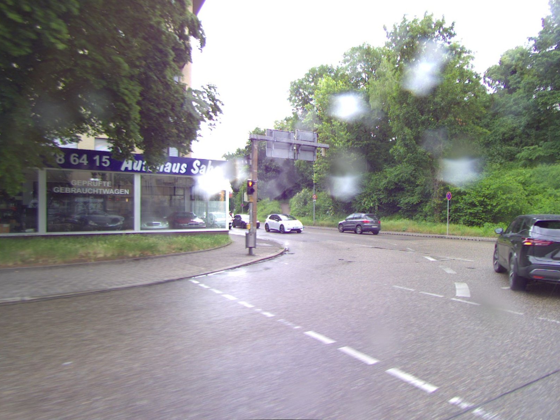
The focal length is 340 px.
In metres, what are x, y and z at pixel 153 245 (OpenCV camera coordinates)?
(-4.43, 1.20, 12.13)

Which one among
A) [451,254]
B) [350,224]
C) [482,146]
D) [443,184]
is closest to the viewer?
[451,254]

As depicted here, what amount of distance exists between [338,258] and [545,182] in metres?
25.8

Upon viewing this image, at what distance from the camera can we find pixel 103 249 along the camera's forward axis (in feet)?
35.4

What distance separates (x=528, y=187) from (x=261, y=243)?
24.4m

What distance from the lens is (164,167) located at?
18337mm

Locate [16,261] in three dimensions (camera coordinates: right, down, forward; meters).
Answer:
(-6.81, 1.28, 9.00)

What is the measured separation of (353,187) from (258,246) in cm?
2934

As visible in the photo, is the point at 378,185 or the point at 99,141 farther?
the point at 378,185

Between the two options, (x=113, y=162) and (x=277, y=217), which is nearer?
(x=113, y=162)

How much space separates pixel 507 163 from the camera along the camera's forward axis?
35477 millimetres

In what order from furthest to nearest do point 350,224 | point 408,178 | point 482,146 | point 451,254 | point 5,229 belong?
1. point 482,146
2. point 408,178
3. point 350,224
4. point 5,229
5. point 451,254

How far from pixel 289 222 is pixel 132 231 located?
45.4 ft

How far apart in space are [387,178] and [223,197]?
22198 millimetres

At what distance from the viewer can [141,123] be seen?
12.2 m

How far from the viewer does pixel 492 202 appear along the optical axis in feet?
88.1

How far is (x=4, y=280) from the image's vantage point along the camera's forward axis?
7669 millimetres

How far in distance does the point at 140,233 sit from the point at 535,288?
45.2ft

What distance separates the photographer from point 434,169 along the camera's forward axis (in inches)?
1191

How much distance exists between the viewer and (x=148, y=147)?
486 inches

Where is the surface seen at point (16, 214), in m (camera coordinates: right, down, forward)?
(-13.73, 0.22, 18.17)

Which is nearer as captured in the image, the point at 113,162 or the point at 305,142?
the point at 113,162

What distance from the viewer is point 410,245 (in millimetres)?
16300
